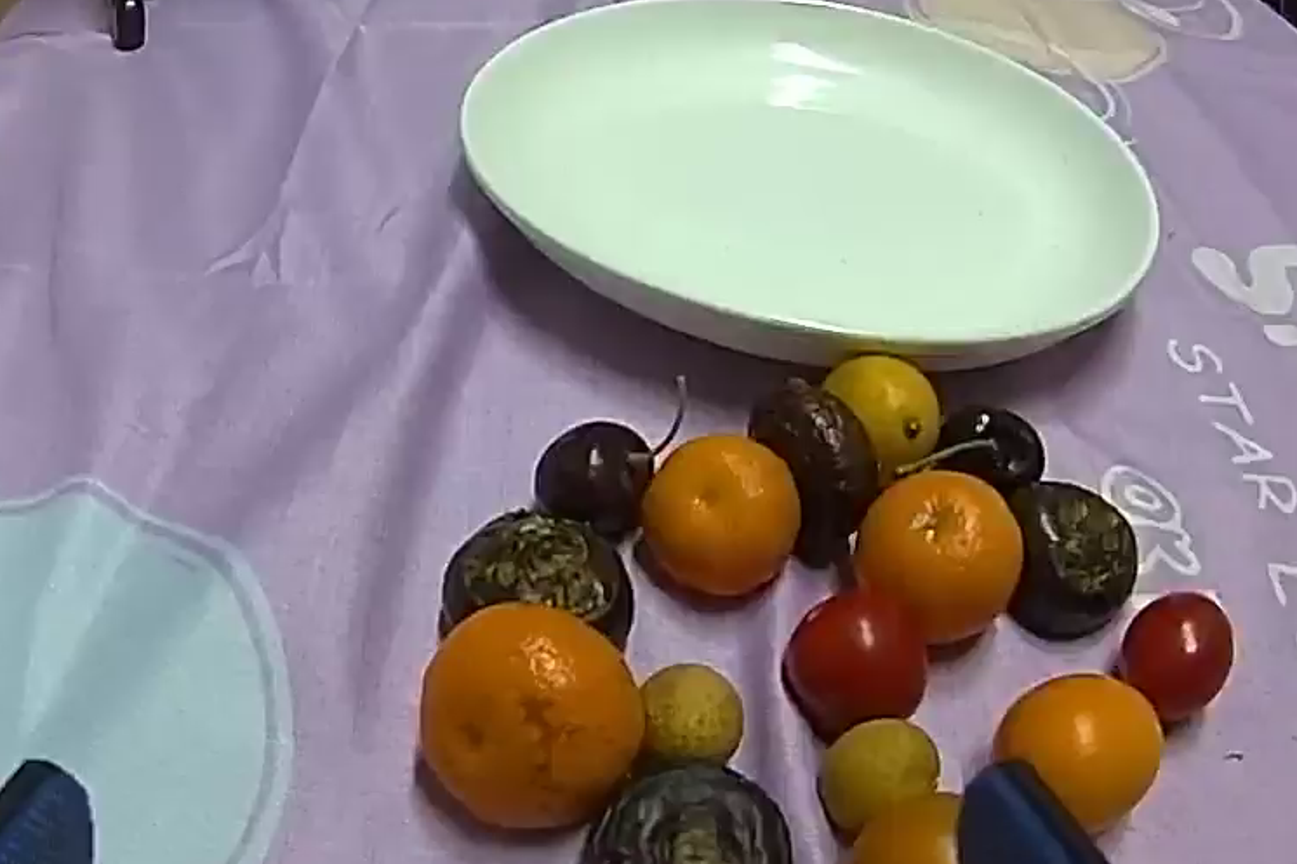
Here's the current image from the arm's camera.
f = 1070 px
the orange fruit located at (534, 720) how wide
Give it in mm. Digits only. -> 43
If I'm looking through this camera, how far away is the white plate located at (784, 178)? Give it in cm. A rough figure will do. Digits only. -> 39
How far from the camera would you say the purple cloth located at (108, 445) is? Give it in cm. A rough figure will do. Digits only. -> 29
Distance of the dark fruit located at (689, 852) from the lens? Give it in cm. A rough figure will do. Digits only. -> 19
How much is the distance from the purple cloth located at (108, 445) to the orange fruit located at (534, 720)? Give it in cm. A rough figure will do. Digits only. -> 17
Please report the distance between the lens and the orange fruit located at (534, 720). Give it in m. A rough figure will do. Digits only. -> 0.19
